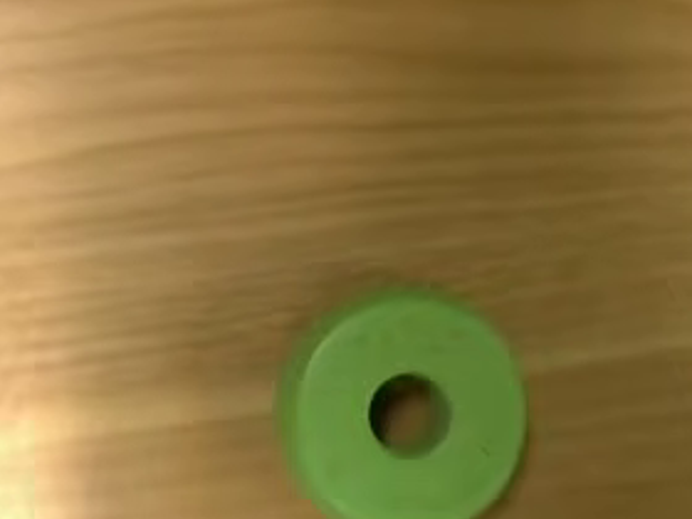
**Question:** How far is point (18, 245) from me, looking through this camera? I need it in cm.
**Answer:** Around 20.9 centimeters

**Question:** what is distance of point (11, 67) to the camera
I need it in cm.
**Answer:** Around 21.1 centimeters

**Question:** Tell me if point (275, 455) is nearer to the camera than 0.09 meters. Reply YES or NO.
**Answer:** NO

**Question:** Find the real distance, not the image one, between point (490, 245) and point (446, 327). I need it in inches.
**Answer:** Around 1.3 inches

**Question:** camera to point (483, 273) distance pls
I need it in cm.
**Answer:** Around 22.5 centimeters

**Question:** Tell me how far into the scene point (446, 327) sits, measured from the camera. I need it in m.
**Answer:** Around 0.203 meters

